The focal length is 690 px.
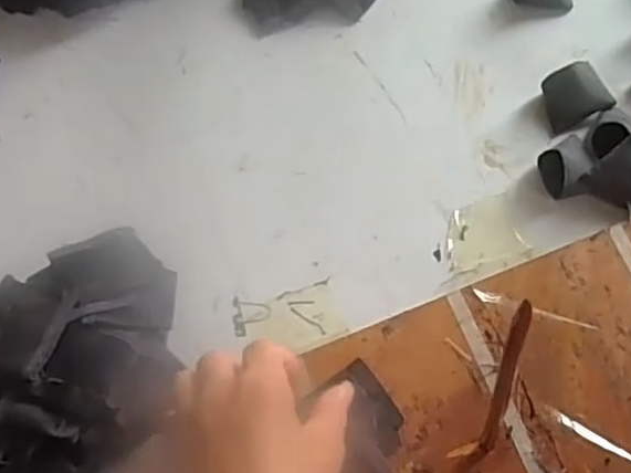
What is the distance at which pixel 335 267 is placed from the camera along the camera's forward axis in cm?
43.2

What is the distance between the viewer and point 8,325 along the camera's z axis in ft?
1.356

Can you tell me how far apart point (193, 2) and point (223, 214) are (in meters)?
0.178

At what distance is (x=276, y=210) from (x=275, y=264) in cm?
3.8

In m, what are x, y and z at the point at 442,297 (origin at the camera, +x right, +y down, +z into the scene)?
(0.077, 0.037, 0.402)

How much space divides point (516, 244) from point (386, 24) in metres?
0.193

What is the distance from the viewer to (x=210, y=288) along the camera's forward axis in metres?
0.439

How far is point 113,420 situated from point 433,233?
0.710 ft

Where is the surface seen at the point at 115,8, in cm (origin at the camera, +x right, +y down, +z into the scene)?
(-14.5, -16.9, 54.9)

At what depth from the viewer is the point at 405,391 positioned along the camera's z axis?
15.05 inches

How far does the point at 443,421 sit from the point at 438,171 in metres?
0.166

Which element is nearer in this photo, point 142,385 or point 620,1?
point 142,385

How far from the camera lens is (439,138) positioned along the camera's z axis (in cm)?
46.0

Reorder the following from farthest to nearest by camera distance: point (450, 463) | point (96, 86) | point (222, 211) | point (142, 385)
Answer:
point (96, 86) → point (222, 211) → point (142, 385) → point (450, 463)

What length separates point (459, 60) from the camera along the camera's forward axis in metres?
0.482

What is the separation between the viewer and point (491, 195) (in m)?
0.436

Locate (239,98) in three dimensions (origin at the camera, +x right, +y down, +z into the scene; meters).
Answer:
(-0.050, -0.095, 0.496)

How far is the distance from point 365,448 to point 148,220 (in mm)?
207

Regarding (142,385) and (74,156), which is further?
(74,156)

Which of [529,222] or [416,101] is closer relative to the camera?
[529,222]

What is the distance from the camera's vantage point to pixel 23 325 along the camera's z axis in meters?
0.409

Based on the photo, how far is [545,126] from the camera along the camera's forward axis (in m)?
0.448

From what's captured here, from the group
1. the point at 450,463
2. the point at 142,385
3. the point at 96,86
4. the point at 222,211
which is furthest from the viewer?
the point at 96,86
